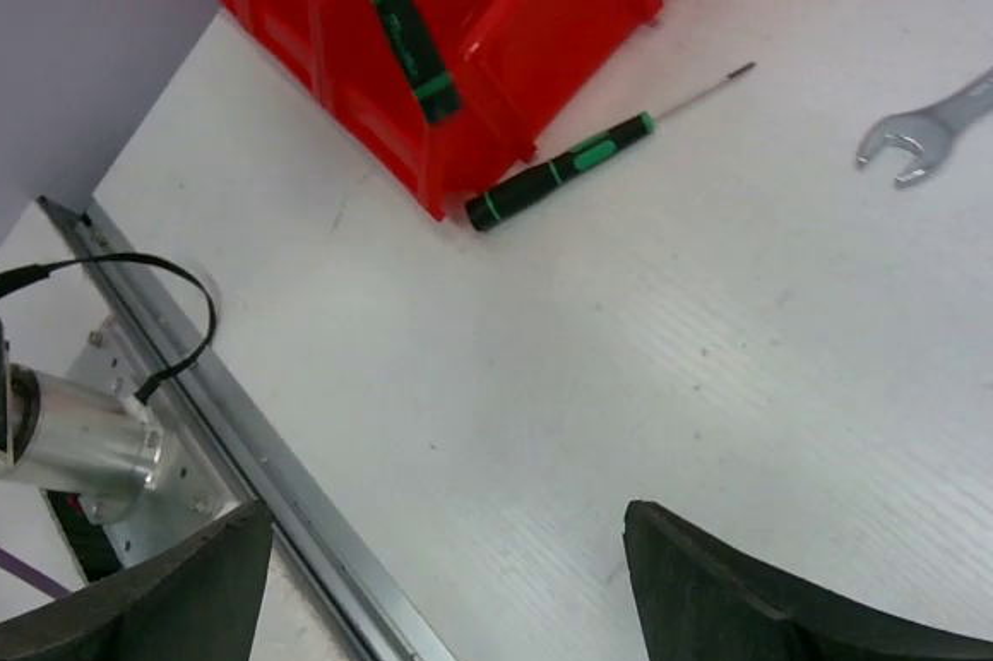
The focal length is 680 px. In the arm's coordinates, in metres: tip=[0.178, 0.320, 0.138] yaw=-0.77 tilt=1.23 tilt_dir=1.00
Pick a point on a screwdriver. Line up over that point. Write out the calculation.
Screwdriver: pixel (488, 209)
Going straight down, the gripper lands at: (629, 578)
Gap right in the picture ~ -0.047 m
Gap up in the picture ~ 0.181 m
Picture right, in the arm's axes = (cos(yaw), sin(yaw)) = (cos(-0.77), sin(-0.77)) = (0.718, -0.696)
Picture up, in the arm's axes = (-sin(yaw), cos(yaw)) = (0.696, 0.718)
Move = gap right * picture right + gap up * picture up = -0.047 * (0.718, -0.696) + 0.181 * (0.696, 0.718) = (0.092, 0.163) m
Goal = tip + move = (0.178, 0.320) + (0.092, 0.163) = (0.270, 0.483) m
Distance to move = sqrt(0.092**2 + 0.163**2) = 0.187 m
Lined up already (within 0.02 m)? 0.187 >= 0.02, so no
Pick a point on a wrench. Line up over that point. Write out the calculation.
Wrench: pixel (927, 132)
Going straight down, the gripper lands at: (629, 578)
Gap right in the picture ~ 0.135 m
Gap up in the picture ~ 0.160 m
Picture right, in the arm's axes = (cos(yaw), sin(yaw)) = (cos(-0.77), sin(-0.77)) = (0.718, -0.696)
Picture up, in the arm's axes = (-sin(yaw), cos(yaw)) = (0.696, 0.718)
Move = gap right * picture right + gap up * picture up = 0.135 * (0.718, -0.696) + 0.160 * (0.696, 0.718) = (0.208, 0.021) m
Goal = tip + move = (0.178, 0.320) + (0.208, 0.021) = (0.386, 0.341) m
Distance to move = sqrt(0.208**2 + 0.021**2) = 0.209 m
Lined up already (within 0.02 m)? 0.209 >= 0.02, so no
